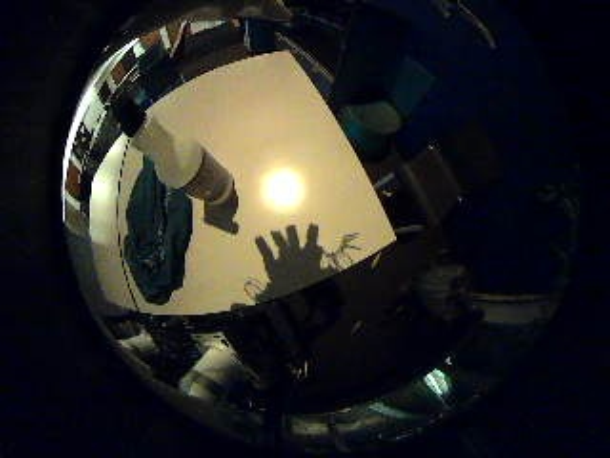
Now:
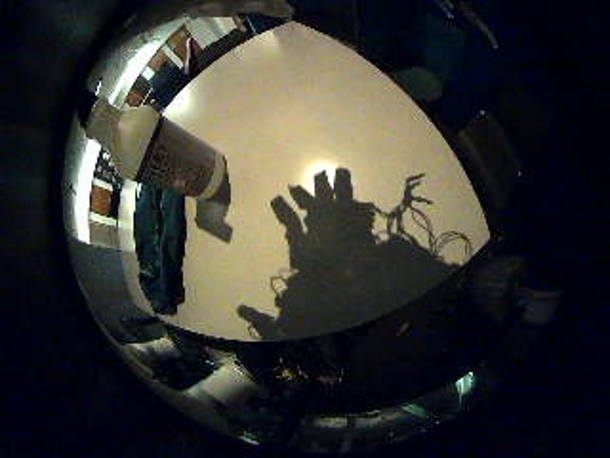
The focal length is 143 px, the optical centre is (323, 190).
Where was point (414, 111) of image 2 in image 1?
[354, 165]
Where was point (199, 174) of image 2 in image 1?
[218, 191]
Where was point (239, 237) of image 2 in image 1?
[242, 233]
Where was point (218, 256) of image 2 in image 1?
[223, 247]
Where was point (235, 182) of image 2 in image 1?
[239, 197]
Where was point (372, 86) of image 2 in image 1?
[332, 145]
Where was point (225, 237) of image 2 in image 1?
[231, 233]
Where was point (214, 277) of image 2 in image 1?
[218, 262]
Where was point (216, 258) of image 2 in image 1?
[221, 248]
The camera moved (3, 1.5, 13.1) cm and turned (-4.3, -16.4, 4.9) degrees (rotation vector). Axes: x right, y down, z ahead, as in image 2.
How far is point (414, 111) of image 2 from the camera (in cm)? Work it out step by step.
Match in image 1: (354, 165)
Lens distortion: too large to triangulate
Depth ≈ 15.8 cm
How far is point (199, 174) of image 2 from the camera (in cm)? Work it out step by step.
Match in image 1: (218, 191)
Lens distortion: too large to triangulate
Depth ≈ 13.8 cm
